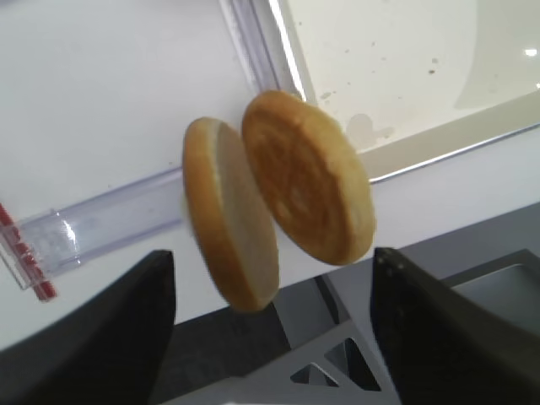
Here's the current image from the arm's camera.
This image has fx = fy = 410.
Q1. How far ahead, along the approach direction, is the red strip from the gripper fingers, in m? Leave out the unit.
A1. 0.114

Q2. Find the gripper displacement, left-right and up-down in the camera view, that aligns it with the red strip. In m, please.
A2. left: 0.139 / down: 0.086

